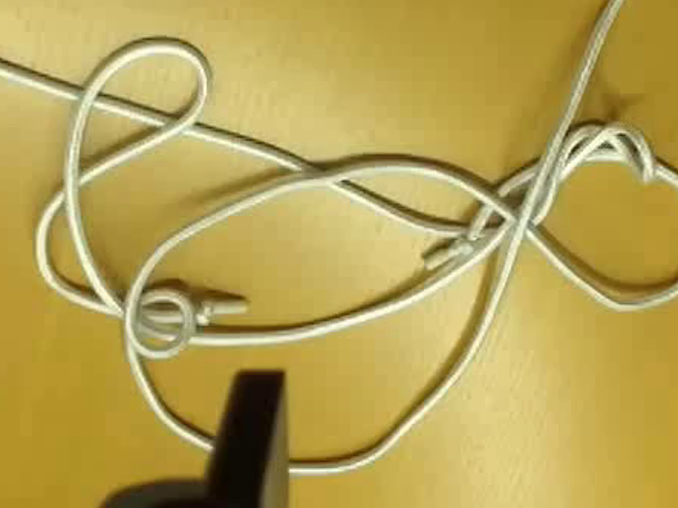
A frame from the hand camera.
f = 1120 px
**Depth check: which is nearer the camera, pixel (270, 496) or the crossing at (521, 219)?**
pixel (270, 496)

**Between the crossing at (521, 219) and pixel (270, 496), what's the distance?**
48 cm

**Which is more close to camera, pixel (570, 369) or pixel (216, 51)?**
pixel (216, 51)

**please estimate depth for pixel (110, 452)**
62 cm

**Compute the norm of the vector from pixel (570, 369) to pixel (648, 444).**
8 cm

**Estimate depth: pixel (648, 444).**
67 cm

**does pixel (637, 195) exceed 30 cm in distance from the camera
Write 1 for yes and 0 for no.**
1

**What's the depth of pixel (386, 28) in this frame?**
55 cm

